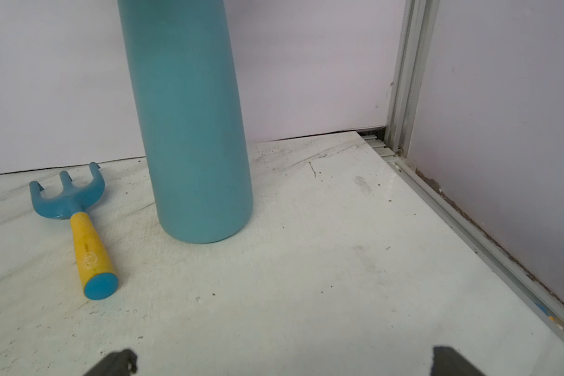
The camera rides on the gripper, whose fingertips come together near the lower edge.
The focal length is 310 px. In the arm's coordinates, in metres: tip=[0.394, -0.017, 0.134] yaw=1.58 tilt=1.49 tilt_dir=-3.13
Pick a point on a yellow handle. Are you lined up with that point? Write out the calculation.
Yellow handle: pixel (95, 266)
Spot straight below the gripper: below the picture
Offset right in the picture ~ -0.154 m
Offset up in the picture ~ 0.129 m
Picture right, in the arm's axes = (cos(yaw), sin(yaw)) = (cos(1.58), sin(1.58)) = (-0.009, 1.000)
Picture up, in the arm's axes = (-sin(yaw), cos(yaw)) = (-1.000, -0.009)
Move = offset right * picture right + offset up * picture up = -0.154 * (-0.009, 1.000) + 0.129 * (-1.000, -0.009) = (-0.128, -0.155) m
New position = tip + move = (0.394, -0.017) + (-0.128, -0.155) = (0.266, -0.172) m
Length of the move = sqrt((-0.128)**2 + (-0.155)**2) = 0.201 m
Lined up (within 0.02 m)? 0.201 >= 0.02, so no
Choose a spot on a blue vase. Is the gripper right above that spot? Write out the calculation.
Blue vase: pixel (175, 30)
Spot straight below the gripper: below the picture
Offset right in the picture ~ -0.069 m
Offset up in the picture ~ 0.177 m
Picture right, in the arm's axes = (cos(yaw), sin(yaw)) = (cos(1.58), sin(1.58)) = (-0.009, 1.000)
Picture up, in the arm's axes = (-sin(yaw), cos(yaw)) = (-1.000, -0.009)
Move = offset right * picture right + offset up * picture up = -0.069 * (-0.009, 1.000) + 0.177 * (-1.000, -0.009) = (-0.176, -0.071) m
New position = tip + move = (0.394, -0.017) + (-0.176, -0.071) = (0.218, -0.088) m
Length of the move = sqrt((-0.176)**2 + (-0.071)**2) = 0.190 m
Lined up (within 0.02 m)? 0.190 >= 0.02, so no
